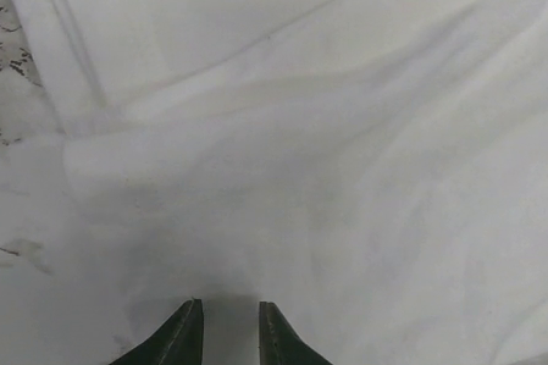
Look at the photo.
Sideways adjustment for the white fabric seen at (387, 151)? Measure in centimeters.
Best guess: 4.9 centimeters to the right.
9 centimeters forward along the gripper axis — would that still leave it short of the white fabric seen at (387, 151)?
no
